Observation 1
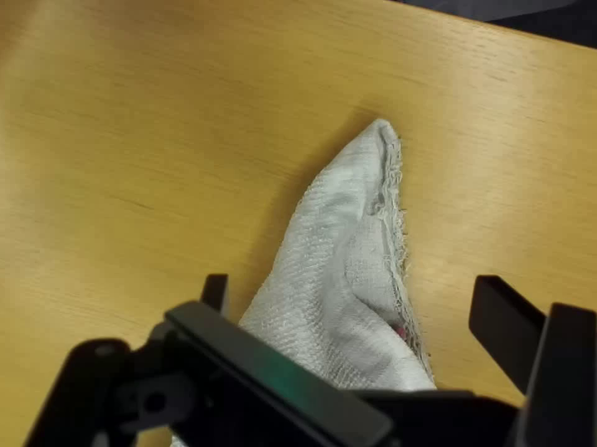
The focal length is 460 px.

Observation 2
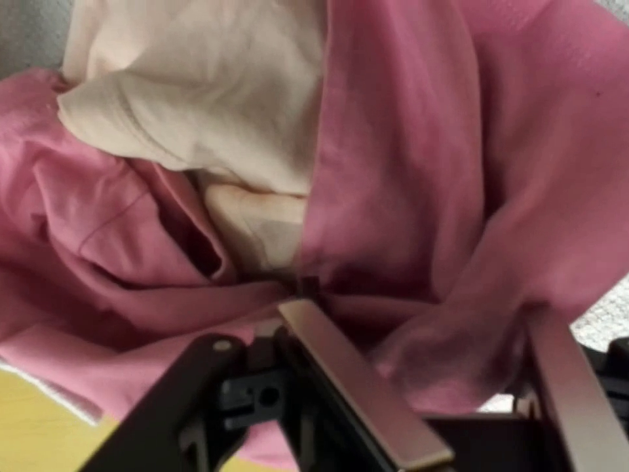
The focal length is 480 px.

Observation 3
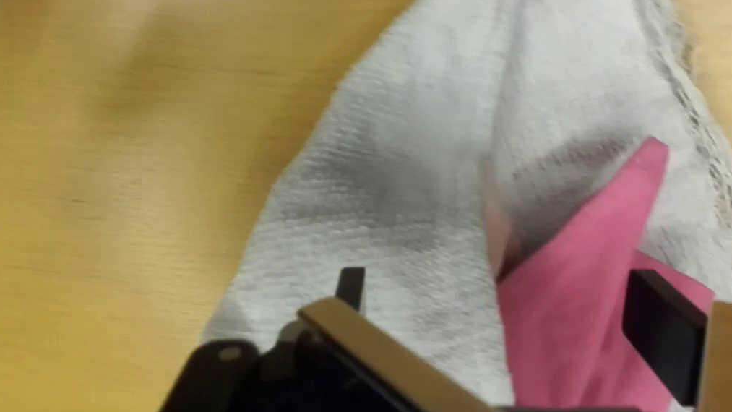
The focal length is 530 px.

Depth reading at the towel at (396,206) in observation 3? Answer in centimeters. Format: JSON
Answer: {"answer_cm": 23.6}
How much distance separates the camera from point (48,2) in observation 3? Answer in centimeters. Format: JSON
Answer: {"answer_cm": 34.8}
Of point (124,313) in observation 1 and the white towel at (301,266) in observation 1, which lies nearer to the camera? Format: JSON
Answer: {"answer": "white towel at (301,266) in observation 1"}
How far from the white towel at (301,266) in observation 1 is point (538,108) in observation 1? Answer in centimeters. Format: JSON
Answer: {"answer_cm": 20.8}
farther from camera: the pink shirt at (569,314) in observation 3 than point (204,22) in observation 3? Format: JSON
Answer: {"answer": false}
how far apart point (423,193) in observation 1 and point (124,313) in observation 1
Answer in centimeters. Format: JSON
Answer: {"answer_cm": 29.6}
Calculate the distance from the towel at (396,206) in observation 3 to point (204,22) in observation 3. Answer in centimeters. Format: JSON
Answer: {"answer_cm": 17.5}
